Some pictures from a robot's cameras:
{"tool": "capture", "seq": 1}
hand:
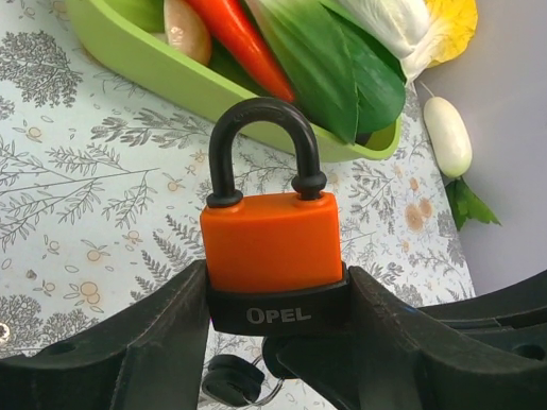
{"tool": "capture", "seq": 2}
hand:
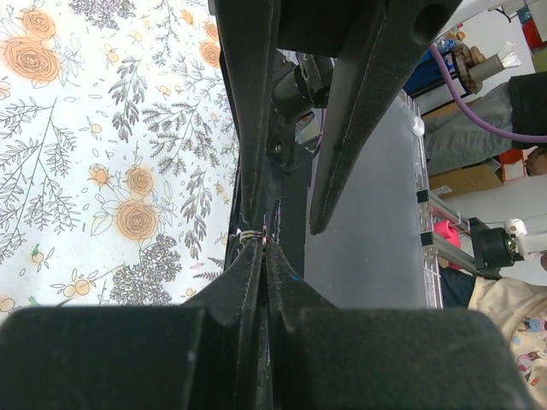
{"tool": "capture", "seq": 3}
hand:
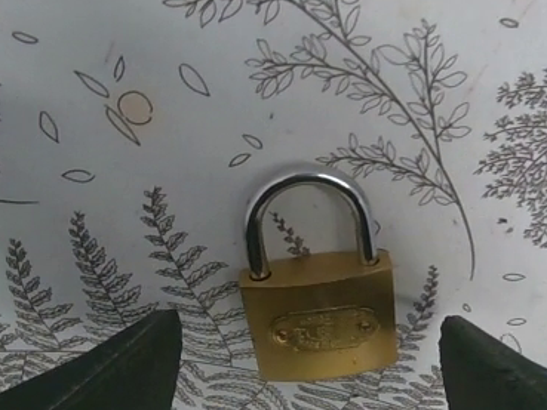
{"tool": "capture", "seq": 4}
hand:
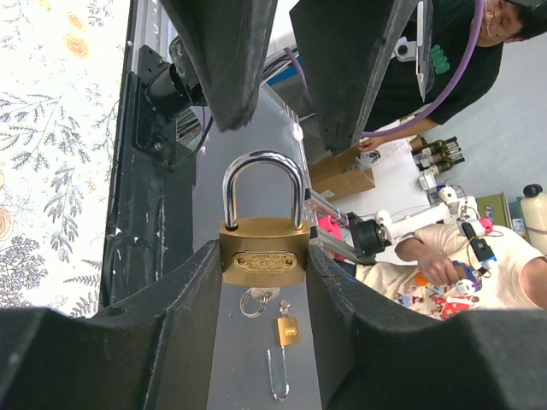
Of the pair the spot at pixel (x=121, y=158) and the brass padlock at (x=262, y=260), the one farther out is the spot at pixel (x=121, y=158).
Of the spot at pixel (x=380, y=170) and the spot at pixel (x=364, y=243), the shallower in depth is the spot at pixel (x=364, y=243).
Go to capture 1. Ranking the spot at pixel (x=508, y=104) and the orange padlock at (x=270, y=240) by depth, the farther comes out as the spot at pixel (x=508, y=104).
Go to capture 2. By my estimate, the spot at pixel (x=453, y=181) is 203.7 cm from the camera.
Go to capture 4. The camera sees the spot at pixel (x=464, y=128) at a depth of 228.3 cm.
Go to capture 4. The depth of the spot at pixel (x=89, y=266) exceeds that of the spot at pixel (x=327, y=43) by 20.8 cm.
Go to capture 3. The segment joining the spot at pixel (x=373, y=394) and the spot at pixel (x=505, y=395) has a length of 7.4 cm.
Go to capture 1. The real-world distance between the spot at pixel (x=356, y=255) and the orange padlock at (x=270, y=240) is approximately 37.1 cm.
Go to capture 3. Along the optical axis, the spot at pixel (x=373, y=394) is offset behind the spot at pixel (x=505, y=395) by 7.0 cm.
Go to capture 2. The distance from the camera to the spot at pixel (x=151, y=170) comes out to 35.3 cm.
